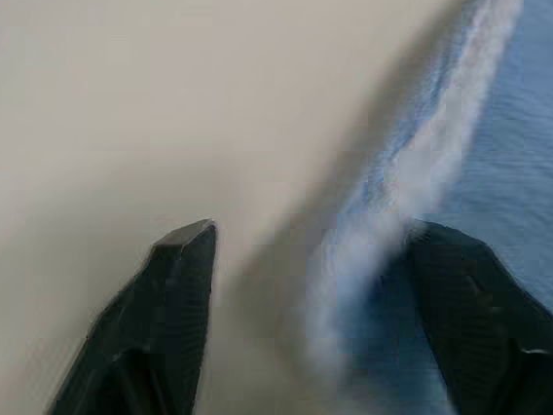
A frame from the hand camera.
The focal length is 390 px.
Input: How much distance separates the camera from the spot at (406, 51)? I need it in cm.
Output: about 12.2 centimetres
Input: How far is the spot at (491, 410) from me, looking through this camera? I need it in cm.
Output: about 6.6 centimetres
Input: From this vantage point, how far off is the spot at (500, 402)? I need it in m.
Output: about 0.064 metres
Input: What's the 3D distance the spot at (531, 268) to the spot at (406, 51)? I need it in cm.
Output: about 7.4 centimetres
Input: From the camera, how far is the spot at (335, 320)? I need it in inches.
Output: about 3.3 inches
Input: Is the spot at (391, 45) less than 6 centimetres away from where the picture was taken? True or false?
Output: false
